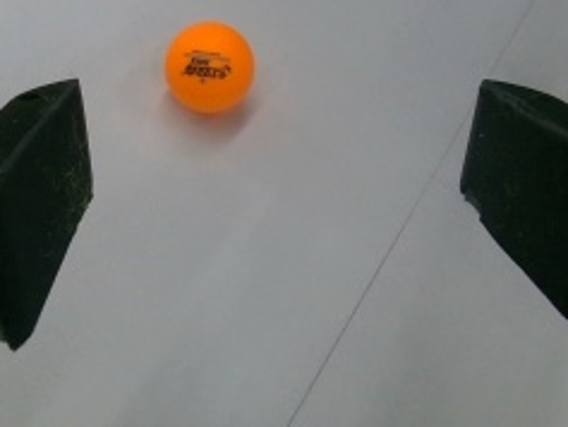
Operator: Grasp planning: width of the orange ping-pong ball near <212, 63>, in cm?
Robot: Close to 3.7 cm.
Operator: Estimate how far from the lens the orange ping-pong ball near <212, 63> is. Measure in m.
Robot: Roughly 0.215 m from the viewpoint.
